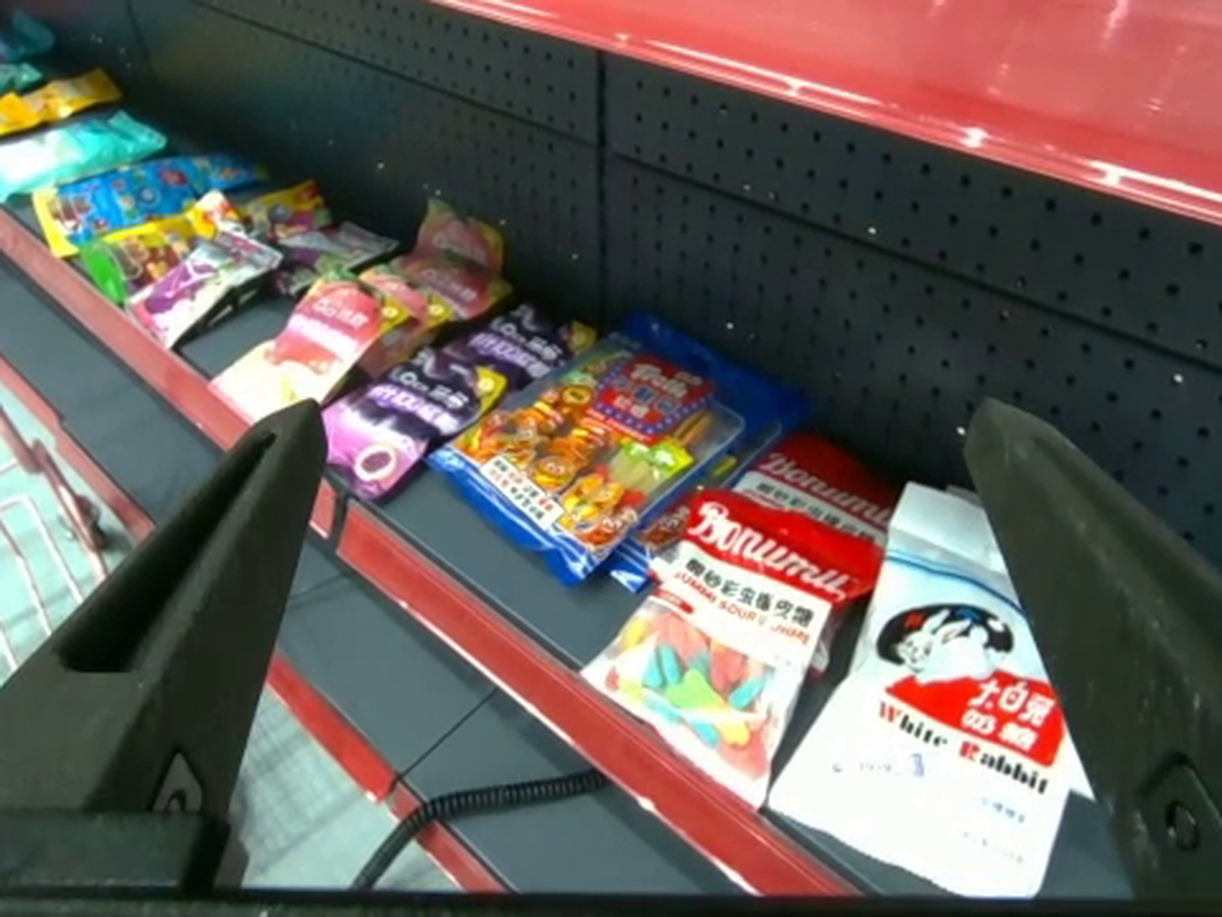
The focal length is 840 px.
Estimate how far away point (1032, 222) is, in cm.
47.0
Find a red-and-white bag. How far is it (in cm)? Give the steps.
Position in the image: (747, 599)
Edges: (670, 742), (787, 513)
Size in pixels = sqrt((787 - 670)**2 + (742 - 513)**2) = 257 px
True size ~ 15.9 cm
Depth = focal length * true size / size in pixels = 840 * 15.9 / 257 = 52.0 cm
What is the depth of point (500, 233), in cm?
79.0
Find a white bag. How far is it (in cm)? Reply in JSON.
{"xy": [938, 701], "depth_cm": 44.6}
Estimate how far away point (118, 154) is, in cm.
100.9
